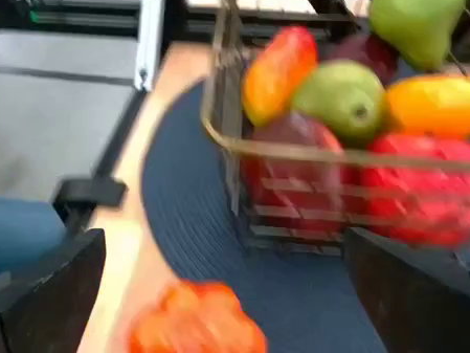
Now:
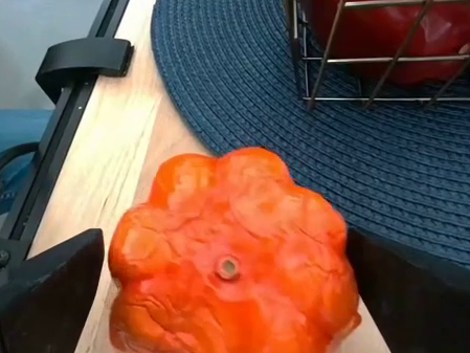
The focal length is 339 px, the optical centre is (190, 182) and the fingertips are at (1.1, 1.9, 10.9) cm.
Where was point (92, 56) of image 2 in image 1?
[96, 192]
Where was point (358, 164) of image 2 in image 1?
[277, 299]
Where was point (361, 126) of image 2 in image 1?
[280, 270]
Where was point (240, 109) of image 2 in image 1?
[200, 246]
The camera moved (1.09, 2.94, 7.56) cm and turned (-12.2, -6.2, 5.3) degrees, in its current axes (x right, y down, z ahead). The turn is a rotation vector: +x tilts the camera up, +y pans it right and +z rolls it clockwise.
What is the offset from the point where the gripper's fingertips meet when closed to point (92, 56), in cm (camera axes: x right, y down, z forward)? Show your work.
Match in image 1: (96, 192)
Lens distortion: small
Corrected for the turn = (96, 192) rotated by (12.2, 6.2, -5.3) degrees = (132, 127)
Disparity in y = 127 − 56 = 71 px
Pixels from centre = 127 − 182 = -55 px
Depth = (focal length × move down − pixels from centre × move ahead) ÷ disparity = (339 × 2.94 − (-55) × 7.56) ÷ 71 = (996.66 − (-415.8)) ÷ 71 = 1412.46 ÷ 71 = 19.9 cm
Right of the camera = (x − centre x) × depth ÷ focal length = (92 − 190) × 19.9 ÷ 339 = -5.8 cm
Down from the camera = (y − centre y) × depth ÷ focal length = (56 − 182) × 19.9 ÷ 339 = -7.4 cm
Offset = (right, down, depth) − fingertips = (-5.8, -7.4, 19.9) − (1.1, 1.9, 10.9) = (-6.9, -9.3, 9.0) cm
Between the fingers? no
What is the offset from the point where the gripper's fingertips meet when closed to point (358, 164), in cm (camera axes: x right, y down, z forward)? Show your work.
Match in image 1: (277, 299)
Lens distortion: small
Corrected for the turn = (277, 299) rotated by (12.2, 6.2, -5.3) degrees = (319, 215)
Disparity in y = 215 − 164 = 51 px
Pixels from centre = 215 − 182 = 33 px
Depth = (focal length × move down − pixels from centre × move ahead) ÷ disparity = (339 × 2.94 − 33 × 7.56) ÷ 51 = (996.66 − 249.48) ÷ 51 = 747.18 ÷ 51 = 14.7 cm
Right of the camera = (x − centre x) × depth ÷ focal length = (358 − 190) × 14.7 ÷ 339 = 7.3 cm
Down from the camera = (y − centre y) × depth ÷ focal length = (164 − 182) × 14.7 ÷ 339 = -0.8 cm
Offset = (right, down, depth) − fingertips = (7.3, -0.8, 14.7) − (1.1, 1.9, 10.9) = (6.2, -2.7, 3.8) cm
Between the fingers? no
